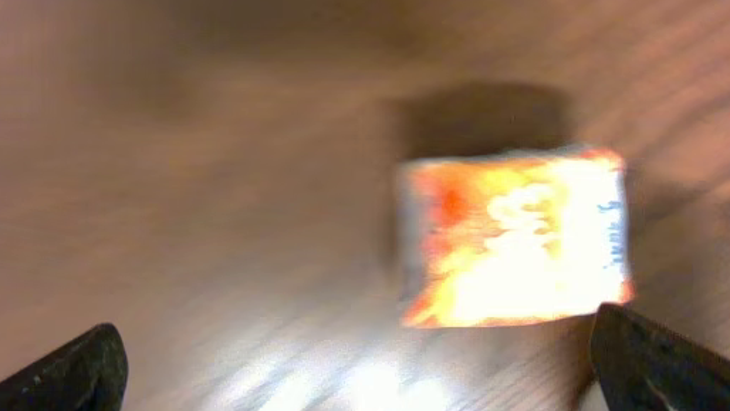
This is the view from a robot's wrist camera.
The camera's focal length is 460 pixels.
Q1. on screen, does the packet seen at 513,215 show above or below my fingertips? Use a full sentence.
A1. The packet seen at 513,215 appears above the fingertips in the shot.

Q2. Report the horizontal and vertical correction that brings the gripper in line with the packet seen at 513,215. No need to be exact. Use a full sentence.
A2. To line the gripper up with the packet seen at 513,215, it should move 5 cm right and 1 cm up.

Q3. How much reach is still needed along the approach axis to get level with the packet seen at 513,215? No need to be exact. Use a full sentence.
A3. The approach-axis offset between the TCP and the packet seen at 513,215 is 5 cm.

